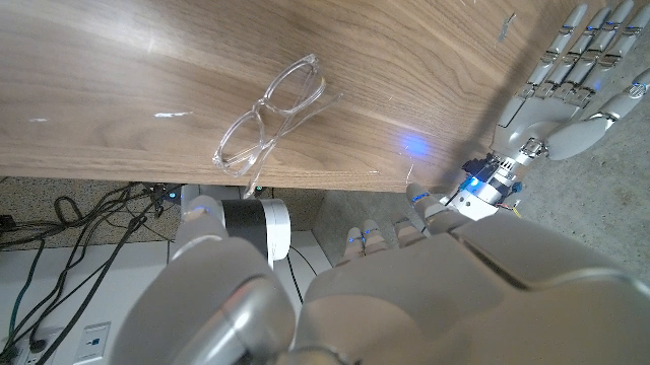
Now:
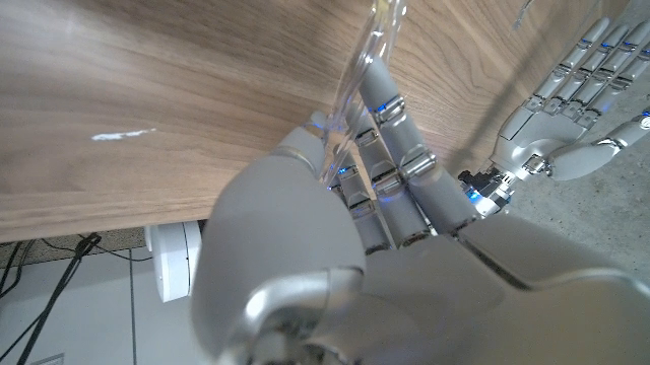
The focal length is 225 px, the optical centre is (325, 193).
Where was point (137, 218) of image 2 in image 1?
[176, 176]
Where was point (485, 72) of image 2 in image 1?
[475, 79]
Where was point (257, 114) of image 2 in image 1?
[262, 105]
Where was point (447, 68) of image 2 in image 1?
[430, 75]
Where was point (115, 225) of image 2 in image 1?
[162, 179]
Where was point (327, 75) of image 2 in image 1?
[316, 79]
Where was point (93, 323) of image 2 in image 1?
[134, 301]
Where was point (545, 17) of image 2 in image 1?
[536, 30]
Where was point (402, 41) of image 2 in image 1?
[380, 52]
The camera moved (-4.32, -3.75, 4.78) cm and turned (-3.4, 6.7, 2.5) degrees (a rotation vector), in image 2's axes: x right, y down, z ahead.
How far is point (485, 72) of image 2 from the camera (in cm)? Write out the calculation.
Match in image 1: (475, 79)
Lens distortion: small, but non-square pixels can throw off triangulation
Depth ~ 32.2 cm
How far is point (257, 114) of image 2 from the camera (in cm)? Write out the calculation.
Match in image 1: (262, 105)
Lens distortion: small, but non-square pixels can throw off triangulation
Depth ~ 16.4 cm
